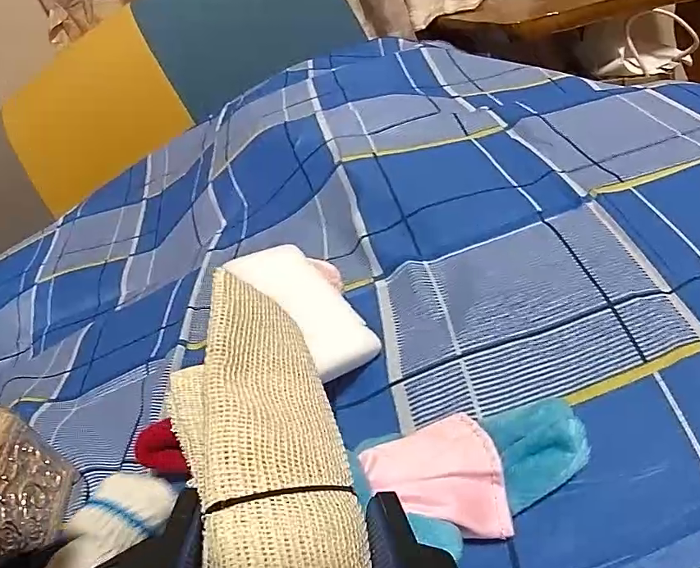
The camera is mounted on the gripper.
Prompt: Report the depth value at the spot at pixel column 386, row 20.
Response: Approximately 0.973 m.

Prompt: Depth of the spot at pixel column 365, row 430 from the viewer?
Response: The camera is 0.264 m from the spot at pixel column 365, row 430.

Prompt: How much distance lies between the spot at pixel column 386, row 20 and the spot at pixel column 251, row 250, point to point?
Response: They're about 0.741 m apart.

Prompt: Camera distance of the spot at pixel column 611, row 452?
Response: The spot at pixel column 611, row 452 sits about 0.197 m away.

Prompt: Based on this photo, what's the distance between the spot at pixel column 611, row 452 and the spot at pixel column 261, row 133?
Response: About 0.526 m.

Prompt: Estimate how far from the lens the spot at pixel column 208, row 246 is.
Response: About 0.550 m from the camera.

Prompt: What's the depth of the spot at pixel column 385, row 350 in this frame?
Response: Roughly 0.306 m.

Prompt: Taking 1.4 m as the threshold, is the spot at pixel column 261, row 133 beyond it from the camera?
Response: no

